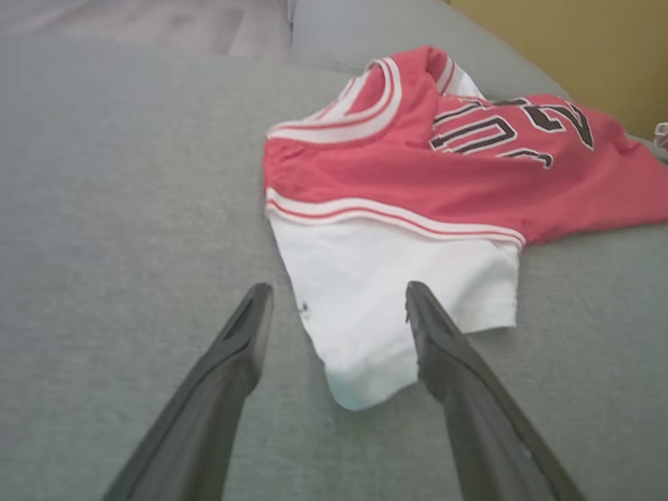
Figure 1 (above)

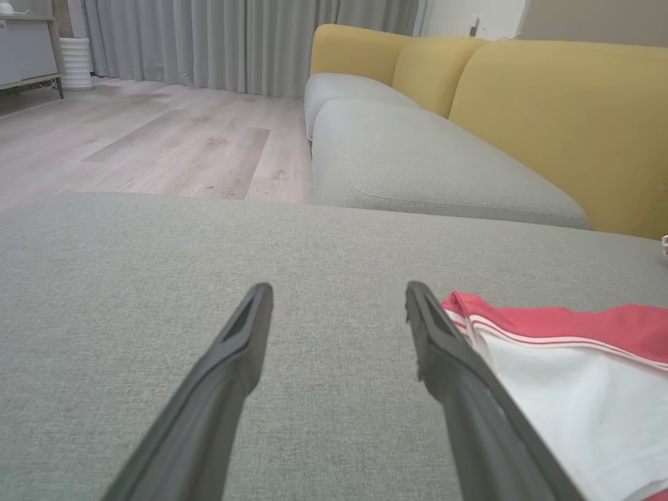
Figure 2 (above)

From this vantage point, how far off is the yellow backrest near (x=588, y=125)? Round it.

80 cm or so.

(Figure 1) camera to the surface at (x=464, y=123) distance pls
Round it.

Close to 27 cm.

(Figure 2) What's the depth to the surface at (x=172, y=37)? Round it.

319 cm, roughly.

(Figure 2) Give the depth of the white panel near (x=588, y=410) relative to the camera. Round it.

The white panel near (x=588, y=410) sits about 20 cm away.

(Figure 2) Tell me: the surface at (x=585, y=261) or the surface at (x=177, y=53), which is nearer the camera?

The surface at (x=585, y=261) is closer to the camera.

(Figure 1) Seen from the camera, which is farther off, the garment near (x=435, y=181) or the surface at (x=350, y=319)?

The garment near (x=435, y=181) is farther.

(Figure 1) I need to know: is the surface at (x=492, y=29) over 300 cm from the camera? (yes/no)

no

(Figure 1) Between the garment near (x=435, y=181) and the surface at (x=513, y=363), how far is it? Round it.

Straight line: 12 cm.

